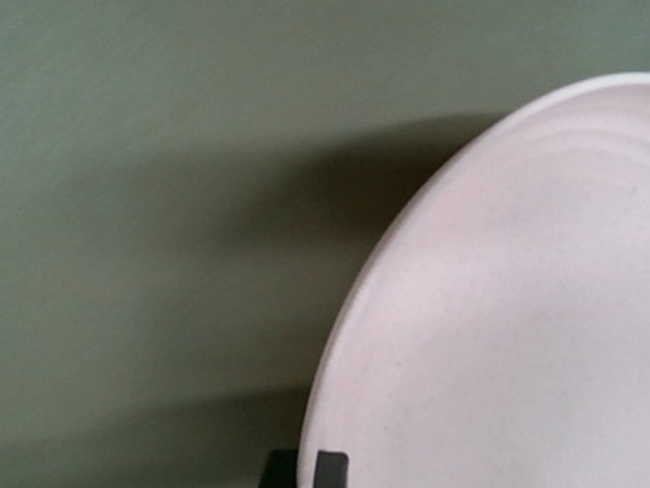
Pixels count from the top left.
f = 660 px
Q1. Tell me how far into the scene the pink plate at (597, 362) sits, measured from the camera. Report lengths in meters.
A1. 0.192

Q2. Estimate the distance from the camera to pixel (321, 261). Report lengths in meters.
A2. 0.199

Q3. What is the distance between the camera and pixel (309, 58) in meters?
A3. 0.189

Q4. I'm wondering how far the pink plate at (597, 362) is from pixel (321, 261). Report lengths in meters.
A4. 0.087

